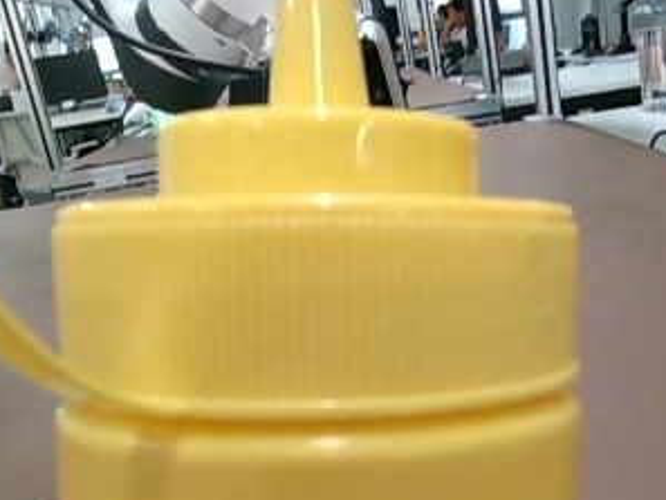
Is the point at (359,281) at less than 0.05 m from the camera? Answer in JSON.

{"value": false}

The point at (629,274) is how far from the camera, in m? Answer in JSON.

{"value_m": 0.646}

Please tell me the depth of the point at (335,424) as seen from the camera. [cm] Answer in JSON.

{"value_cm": 7.8}

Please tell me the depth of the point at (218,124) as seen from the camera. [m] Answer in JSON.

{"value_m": 0.092}

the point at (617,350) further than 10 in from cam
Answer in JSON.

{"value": true}

